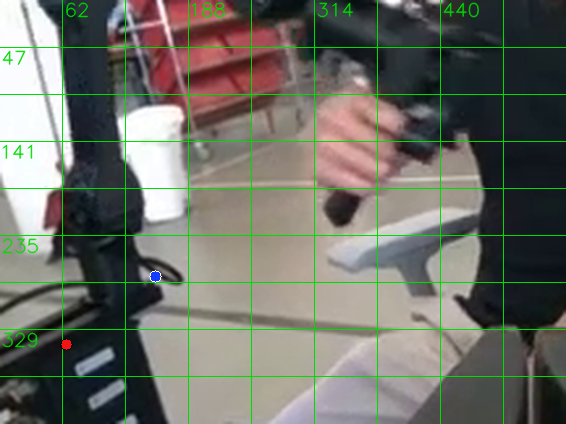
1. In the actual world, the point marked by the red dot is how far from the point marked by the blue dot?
about 0.178 m
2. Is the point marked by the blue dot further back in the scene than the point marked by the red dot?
yep
